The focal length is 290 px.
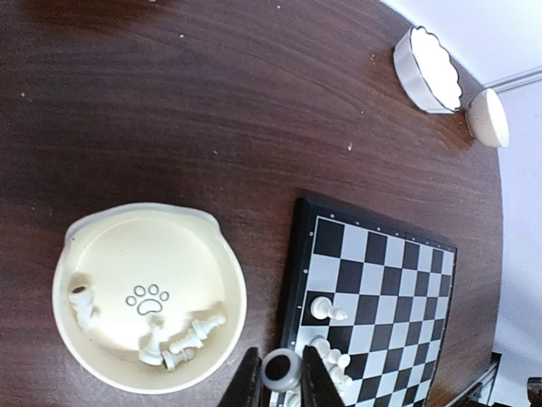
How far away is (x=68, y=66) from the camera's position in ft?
0.539

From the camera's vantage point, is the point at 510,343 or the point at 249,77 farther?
the point at 510,343

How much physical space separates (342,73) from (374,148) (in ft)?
0.313

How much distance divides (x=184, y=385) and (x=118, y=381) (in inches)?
1.73

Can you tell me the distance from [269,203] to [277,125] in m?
0.072

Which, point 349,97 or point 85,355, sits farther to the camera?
point 349,97

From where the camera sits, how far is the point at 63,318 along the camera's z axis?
0.130 m

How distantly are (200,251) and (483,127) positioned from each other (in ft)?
1.668

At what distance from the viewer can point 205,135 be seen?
0.717ft

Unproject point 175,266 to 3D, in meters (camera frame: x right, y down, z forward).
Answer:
(-0.074, 0.039, 0.192)

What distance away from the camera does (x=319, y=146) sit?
27.2 cm

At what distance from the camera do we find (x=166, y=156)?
7.98 inches

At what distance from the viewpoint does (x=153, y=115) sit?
199mm

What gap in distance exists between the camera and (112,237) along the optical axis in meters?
0.171

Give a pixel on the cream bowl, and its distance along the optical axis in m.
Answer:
[93, 246], 0.164 m

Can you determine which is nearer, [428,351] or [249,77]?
[249,77]

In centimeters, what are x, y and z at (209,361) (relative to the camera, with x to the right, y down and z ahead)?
(-4.8, 10.4, 17.6)

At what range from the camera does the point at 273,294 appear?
237mm
